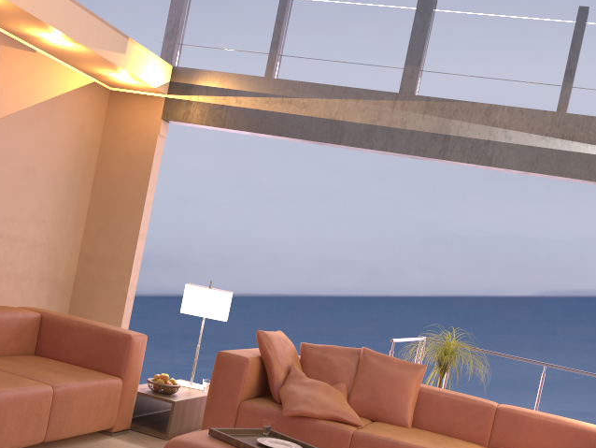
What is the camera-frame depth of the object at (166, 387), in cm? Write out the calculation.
Edge pixels: (147, 383), (178, 390)
True span across the line of sight ~ 22.4 cm
Span in the image = sqrt((178 - 147)**2 + (390 - 383)**2) = 32 px
Focal length ~ 830 px
Distance = focal length * true span / span in the image = 830 * 22.4 / 32 = 581.0 cm
